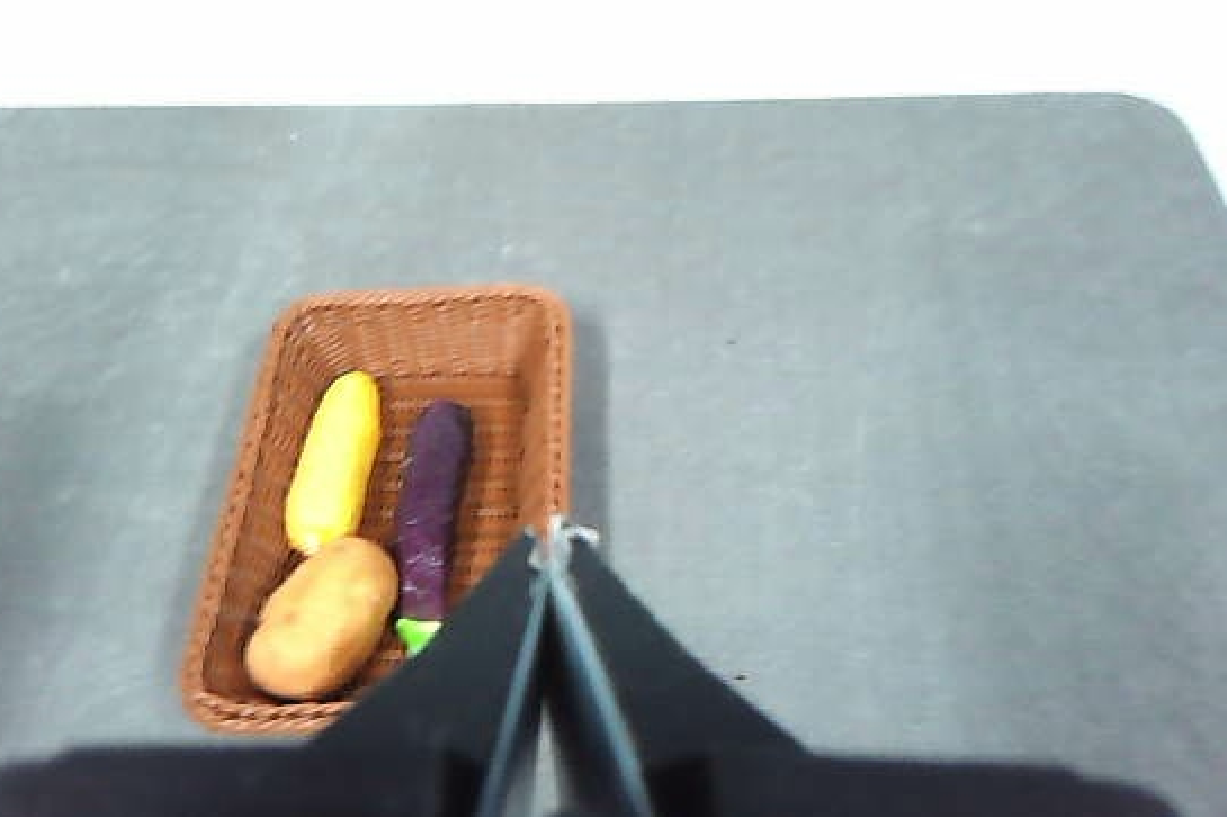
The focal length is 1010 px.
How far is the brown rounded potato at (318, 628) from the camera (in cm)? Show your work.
Physical size ~ 9.0 cm
Endpoints: (260, 687), (390, 557)
Size in the image = sqrt((390 - 260)**2 + (687 - 557)**2) = 184 px
Distance from the camera = focal length * physical size / size in the image = 1010 * 9.0 / 184 = 49.4 cm
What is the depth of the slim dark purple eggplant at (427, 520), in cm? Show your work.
Physical size ~ 14.9 cm
Endpoints: (407, 646), (446, 401)
Size in the image = sqrt((446 - 407)**2 + (646 - 401)**2) = 248 px
Distance from the camera = focal length * physical size / size in the image = 1010 * 14.9 / 248 = 60.7 cm
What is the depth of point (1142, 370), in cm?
66.1
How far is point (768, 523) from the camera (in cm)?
60.6
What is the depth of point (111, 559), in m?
0.612
